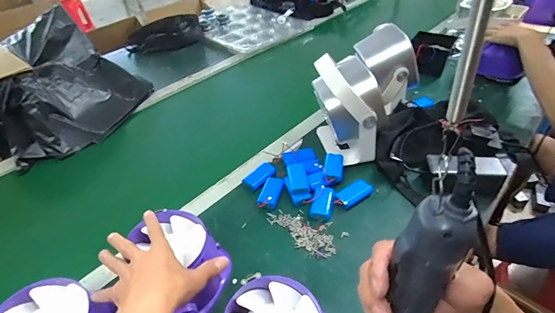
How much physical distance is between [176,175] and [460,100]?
1.168 m

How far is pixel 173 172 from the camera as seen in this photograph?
1216 mm

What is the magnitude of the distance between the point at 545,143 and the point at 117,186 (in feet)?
4.532

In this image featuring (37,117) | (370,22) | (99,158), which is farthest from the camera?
(370,22)

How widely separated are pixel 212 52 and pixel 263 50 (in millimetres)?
203

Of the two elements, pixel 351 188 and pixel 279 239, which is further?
pixel 351 188

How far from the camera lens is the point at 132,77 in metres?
0.927

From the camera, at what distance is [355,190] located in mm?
613

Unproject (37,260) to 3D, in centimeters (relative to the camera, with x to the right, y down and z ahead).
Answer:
(-69.9, 30.3, 93.9)

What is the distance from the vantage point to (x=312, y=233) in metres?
0.560

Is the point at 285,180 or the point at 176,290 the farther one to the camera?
the point at 285,180

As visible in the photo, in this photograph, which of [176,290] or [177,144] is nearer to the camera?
[176,290]

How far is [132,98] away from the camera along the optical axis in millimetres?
909

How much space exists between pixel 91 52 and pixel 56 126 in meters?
0.272

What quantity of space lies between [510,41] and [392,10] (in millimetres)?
1030

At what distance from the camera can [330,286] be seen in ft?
1.620

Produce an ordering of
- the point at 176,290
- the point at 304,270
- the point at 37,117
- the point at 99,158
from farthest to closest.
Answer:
the point at 99,158 > the point at 37,117 > the point at 304,270 > the point at 176,290

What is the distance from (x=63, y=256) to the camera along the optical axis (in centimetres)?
99.2

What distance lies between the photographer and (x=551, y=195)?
1064mm

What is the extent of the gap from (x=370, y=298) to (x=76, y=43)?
969mm

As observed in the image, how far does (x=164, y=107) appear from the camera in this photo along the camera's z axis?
1.142 m

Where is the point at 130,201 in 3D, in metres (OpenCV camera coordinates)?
(-0.504, 0.154, 1.118)

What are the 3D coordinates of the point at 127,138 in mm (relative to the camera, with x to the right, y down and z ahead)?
(-505, -60, 1098)
